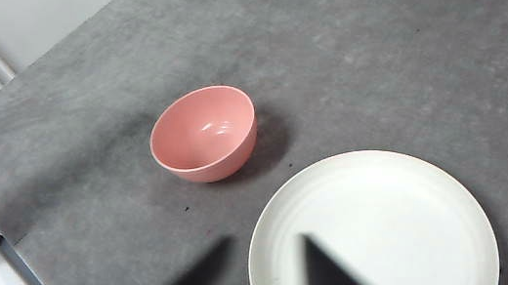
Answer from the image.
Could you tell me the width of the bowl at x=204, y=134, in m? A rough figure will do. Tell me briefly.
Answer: A grasp on the bowl at x=204, y=134 requires a jaw opening of about 0.12 m.
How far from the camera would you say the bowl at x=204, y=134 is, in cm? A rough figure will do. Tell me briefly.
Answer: The bowl at x=204, y=134 appears at a camera distance of 53 cm.
